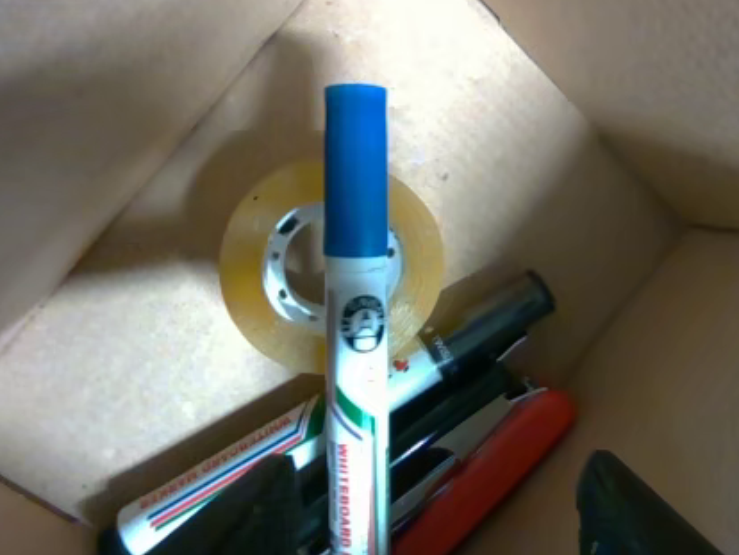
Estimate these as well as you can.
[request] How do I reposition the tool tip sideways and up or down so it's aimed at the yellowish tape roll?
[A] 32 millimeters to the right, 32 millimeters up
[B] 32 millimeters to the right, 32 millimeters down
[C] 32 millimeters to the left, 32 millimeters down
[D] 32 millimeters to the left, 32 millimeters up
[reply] D
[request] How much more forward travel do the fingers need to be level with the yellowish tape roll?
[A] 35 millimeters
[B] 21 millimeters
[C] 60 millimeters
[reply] C
